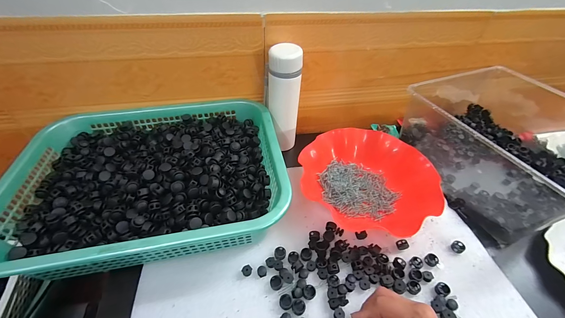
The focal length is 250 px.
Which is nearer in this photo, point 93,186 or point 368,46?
point 93,186

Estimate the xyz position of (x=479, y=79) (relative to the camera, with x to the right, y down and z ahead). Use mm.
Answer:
(469, -190, 604)

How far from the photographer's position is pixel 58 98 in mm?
441

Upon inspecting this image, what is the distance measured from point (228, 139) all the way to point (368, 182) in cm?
26.8

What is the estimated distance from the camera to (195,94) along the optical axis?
0.482m

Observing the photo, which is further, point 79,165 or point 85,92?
point 85,92

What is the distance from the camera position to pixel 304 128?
597 millimetres

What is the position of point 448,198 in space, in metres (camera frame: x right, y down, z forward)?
(0.308, 0.073, 0.471)

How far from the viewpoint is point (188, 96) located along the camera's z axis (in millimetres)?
482

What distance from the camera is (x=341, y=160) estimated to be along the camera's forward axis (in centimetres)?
50.3

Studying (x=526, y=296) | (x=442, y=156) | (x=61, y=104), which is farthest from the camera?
(x=442, y=156)

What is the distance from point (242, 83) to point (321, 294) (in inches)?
15.10

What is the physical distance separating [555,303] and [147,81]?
719 millimetres

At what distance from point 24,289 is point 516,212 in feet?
2.723

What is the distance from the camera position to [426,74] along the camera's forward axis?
1.867 ft

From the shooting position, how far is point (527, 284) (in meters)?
0.378

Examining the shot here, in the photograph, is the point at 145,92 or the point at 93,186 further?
the point at 145,92

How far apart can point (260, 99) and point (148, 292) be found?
37.1 centimetres

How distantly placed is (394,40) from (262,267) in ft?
1.566

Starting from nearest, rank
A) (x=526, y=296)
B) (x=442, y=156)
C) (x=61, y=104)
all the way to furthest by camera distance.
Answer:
(x=526, y=296) → (x=61, y=104) → (x=442, y=156)

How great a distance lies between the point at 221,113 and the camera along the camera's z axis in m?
0.503

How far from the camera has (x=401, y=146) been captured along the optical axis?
0.480 meters

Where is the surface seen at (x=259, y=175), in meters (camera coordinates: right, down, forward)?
(-0.038, 0.027, 0.415)
